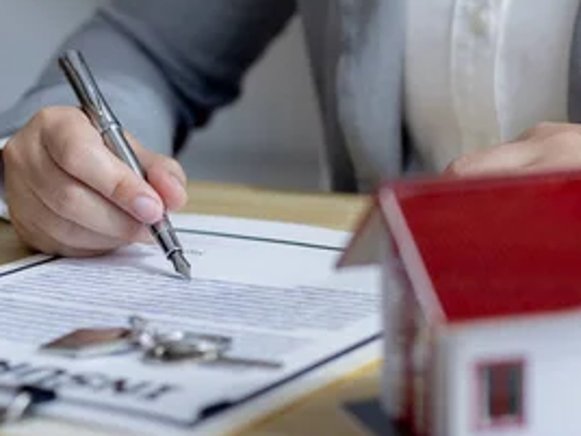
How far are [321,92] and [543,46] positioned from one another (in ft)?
0.87

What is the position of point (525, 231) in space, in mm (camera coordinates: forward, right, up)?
(565, 81, -5)

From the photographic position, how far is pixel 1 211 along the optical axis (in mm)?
1038

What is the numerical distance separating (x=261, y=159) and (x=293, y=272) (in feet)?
4.98

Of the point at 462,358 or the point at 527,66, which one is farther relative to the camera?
the point at 527,66

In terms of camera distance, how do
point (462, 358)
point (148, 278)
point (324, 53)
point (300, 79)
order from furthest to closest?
1. point (300, 79)
2. point (324, 53)
3. point (148, 278)
4. point (462, 358)

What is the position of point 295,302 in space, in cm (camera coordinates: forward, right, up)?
(80, 0, -4)

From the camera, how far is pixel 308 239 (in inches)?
37.2

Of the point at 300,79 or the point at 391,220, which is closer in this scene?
the point at 391,220

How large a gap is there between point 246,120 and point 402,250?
181 centimetres

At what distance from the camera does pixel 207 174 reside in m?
2.37

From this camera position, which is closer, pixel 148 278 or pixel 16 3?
pixel 148 278

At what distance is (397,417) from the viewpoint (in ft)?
1.99

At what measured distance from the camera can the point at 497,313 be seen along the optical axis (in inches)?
21.0

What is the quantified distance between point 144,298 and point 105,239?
0.11 metres

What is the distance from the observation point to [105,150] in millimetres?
945

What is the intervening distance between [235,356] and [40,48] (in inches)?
67.1

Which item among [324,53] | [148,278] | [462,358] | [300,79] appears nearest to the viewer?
[462,358]

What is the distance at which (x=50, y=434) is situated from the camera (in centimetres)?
63

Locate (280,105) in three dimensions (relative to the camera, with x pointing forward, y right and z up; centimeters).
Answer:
(234, -1, 16)

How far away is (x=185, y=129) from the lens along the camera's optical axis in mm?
1357

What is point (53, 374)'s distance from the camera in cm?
69

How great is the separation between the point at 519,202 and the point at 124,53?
75 centimetres
